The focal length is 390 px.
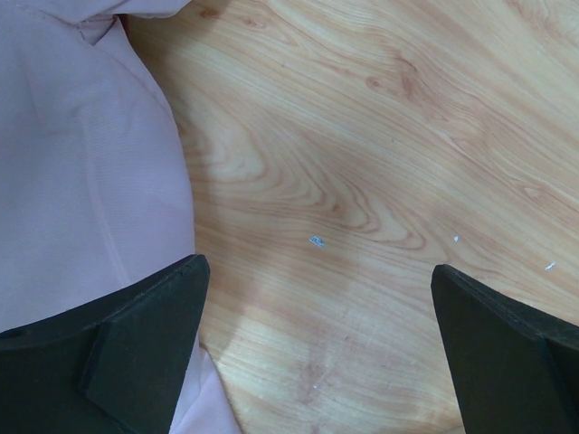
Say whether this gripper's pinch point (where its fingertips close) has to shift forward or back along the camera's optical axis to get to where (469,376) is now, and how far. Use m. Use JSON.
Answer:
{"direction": "back", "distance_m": 0.044}

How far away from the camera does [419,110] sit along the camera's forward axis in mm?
219

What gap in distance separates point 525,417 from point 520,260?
0.18 meters

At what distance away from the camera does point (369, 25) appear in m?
0.22

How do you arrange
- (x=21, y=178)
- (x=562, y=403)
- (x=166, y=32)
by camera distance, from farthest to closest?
(x=166, y=32)
(x=21, y=178)
(x=562, y=403)

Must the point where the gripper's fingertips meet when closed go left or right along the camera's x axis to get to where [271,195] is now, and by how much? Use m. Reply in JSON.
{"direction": "left", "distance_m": 0.020}

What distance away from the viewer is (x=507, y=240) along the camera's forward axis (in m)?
0.23

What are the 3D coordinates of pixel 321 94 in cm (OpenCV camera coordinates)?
(1.8, -6.8, 21.7)

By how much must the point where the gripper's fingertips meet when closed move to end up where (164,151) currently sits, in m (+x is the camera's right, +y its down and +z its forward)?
(-0.066, -0.049, 0.027)

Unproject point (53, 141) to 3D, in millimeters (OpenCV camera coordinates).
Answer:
(-89, -29, 154)

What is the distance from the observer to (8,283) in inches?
6.07

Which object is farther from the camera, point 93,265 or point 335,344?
point 335,344

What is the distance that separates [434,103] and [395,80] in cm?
2.6

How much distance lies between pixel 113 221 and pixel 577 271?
26.2 cm

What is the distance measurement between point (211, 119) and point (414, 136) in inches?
4.49

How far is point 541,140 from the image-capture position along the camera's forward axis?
0.22 meters

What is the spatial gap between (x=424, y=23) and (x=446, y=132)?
0.206ft

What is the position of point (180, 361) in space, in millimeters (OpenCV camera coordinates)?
(-35, 46, 127)

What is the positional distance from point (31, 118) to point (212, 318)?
127 mm

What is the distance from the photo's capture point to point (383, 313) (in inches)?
8.79

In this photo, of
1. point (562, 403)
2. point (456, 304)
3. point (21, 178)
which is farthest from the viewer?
point (21, 178)

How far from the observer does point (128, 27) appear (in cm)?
21.0

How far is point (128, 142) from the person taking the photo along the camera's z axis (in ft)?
0.54

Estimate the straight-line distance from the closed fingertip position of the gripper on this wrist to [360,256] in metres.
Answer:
0.08

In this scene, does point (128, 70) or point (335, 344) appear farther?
point (335, 344)

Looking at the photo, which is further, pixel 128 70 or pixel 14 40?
pixel 128 70

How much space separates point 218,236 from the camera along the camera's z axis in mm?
218
